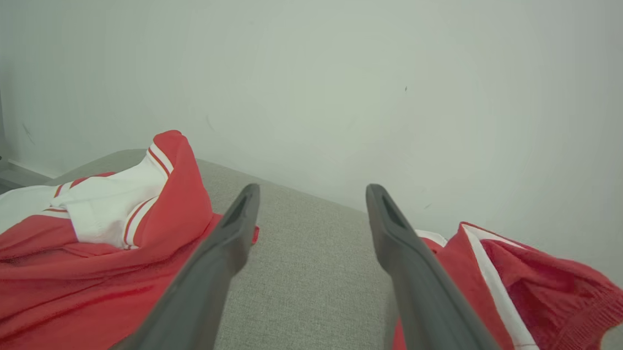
Q1. distance camera the surface at x=214, y=109
A1. 23.6 in

Q2. Say the depth of the surface at x=265, y=98.
A2. 23.1 in

Q3. How far do you reckon the surface at x=212, y=135 is from the surface at x=593, y=213?
A3. 38.3 in

Q4. What is the distance between the camera and the surface at x=573, y=56?
A4. 21.2 in

Q5. Estimate how far from the lens the surface at x=521, y=101 is.
A5. 22.6 in

Q6. Distance of the surface at x=593, y=213 from the lens?
A6. 26.5 in

